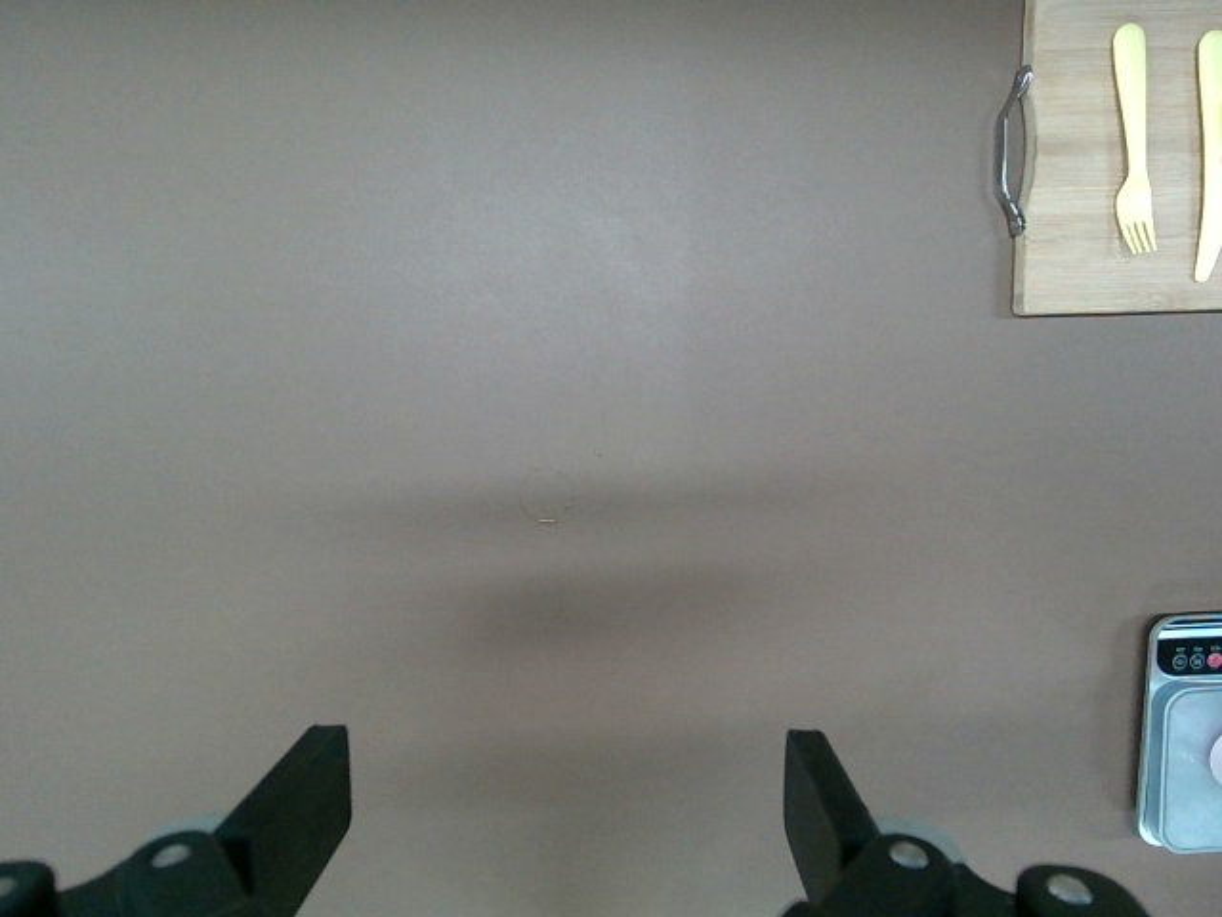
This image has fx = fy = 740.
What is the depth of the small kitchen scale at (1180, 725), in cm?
62.4
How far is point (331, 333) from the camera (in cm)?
55.3
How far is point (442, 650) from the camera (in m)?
0.596
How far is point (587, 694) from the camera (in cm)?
60.6
